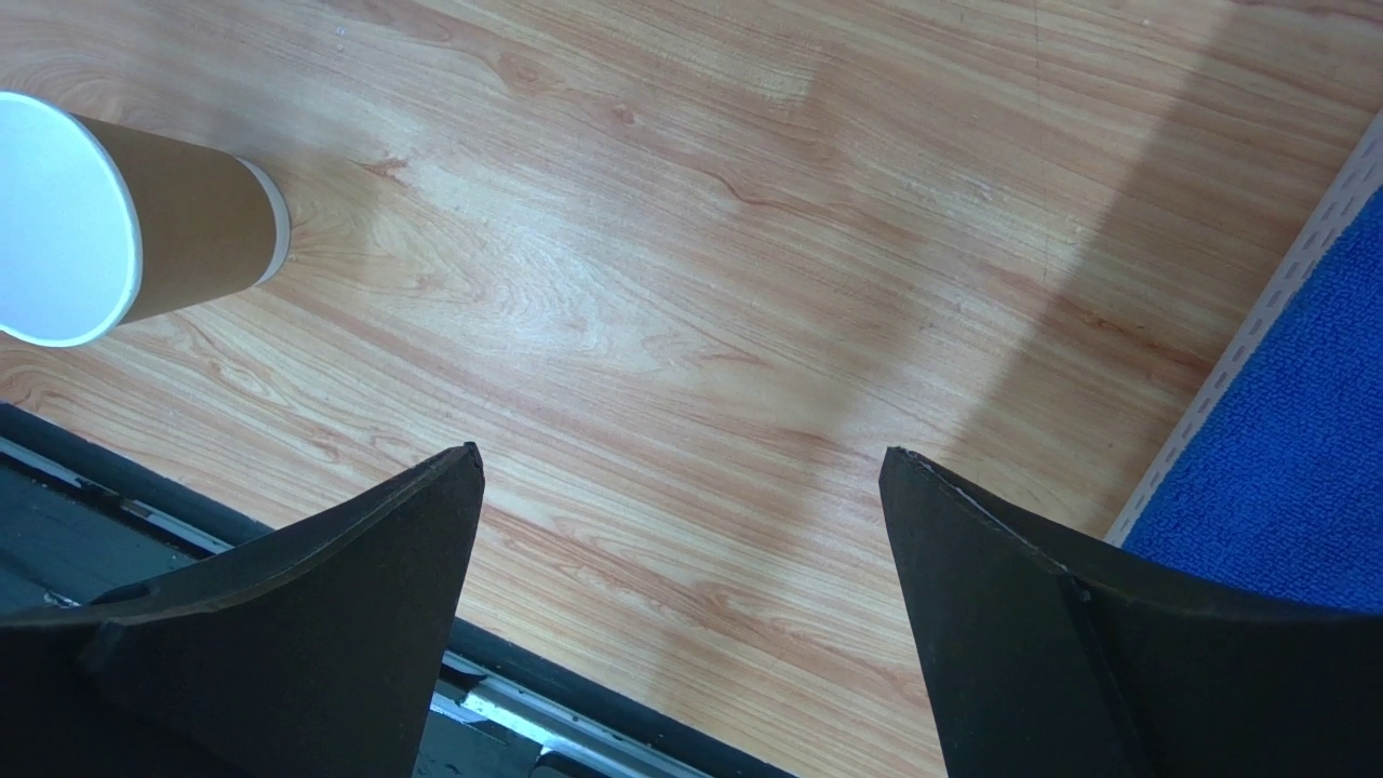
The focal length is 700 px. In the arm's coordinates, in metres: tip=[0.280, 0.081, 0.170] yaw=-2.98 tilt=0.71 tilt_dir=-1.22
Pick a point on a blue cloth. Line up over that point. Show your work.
Blue cloth: at (1260, 520)
Going straight down, the gripper lands at: (742, 357)
Error right in the image ≈ 0.132 m
Error up in the image ≈ -0.017 m
Image right, in the arm's axes = (cos(yaw), sin(yaw)) = (cos(-2.98), sin(-2.98)) = (-0.987, -0.161)
Image up, in the arm's axes = (-sin(yaw), cos(yaw)) = (0.161, -0.987)
Move = error right × image right + error up × image up = 0.132 × (-0.987, -0.161) + (-0.017) × (0.161, -0.987) = (-0.133, -0.004) m
Target = tip + move = (0.280, 0.081) + (-0.133, -0.004) = (0.147, 0.077) m
Length of the move = √((-0.133)² + (-0.004)²) = 0.133 m
Lined up before the move (within 0.02 m)? 0.133 ≥ 0.02, so no
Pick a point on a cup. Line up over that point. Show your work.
Cup: at (142, 214)
Going straight down, the gripper lands at: (742, 357)
Error right in the image ≈ -0.203 m
Error up in the image ≈ 0.060 m
Image right, in the arm's axes = (cos(yaw), sin(yaw)) = (cos(-2.98), sin(-2.98)) = (-0.987, -0.161)
Image up, in the arm's axes = (-sin(yaw), cos(yaw)) = (0.161, -0.987)
Move = error right × image right + error up × image up = -0.203 × (-0.987, -0.161) + 0.060 × (0.161, -0.987) = (0.210, -0.027) m
Target = tip + move = (0.280, 0.081) + (0.210, -0.027) = (0.490, 0.054) m
Length of the move = √(0.210² + (-0.027)²) = 0.212 m
Lined up before the move (within 0.02 m)? 0.212 ≥ 0.02, so no
